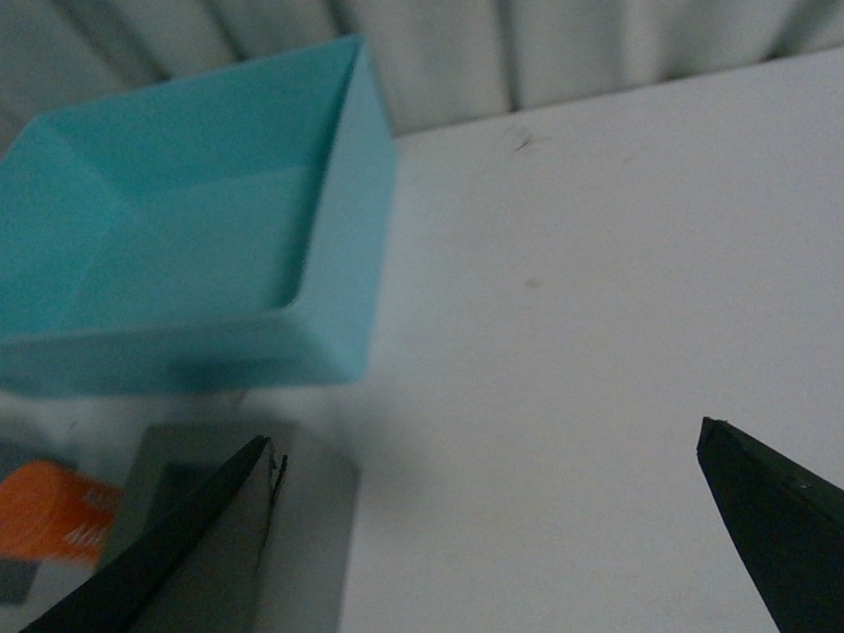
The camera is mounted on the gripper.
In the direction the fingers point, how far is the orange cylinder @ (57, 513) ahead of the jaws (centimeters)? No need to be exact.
approximately 10 cm
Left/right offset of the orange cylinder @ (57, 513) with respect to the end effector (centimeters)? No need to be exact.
left by 19 cm
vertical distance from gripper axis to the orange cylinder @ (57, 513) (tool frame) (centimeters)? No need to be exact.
down by 15 cm
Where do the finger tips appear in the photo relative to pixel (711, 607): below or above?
above
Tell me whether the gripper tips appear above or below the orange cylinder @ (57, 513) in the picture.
above
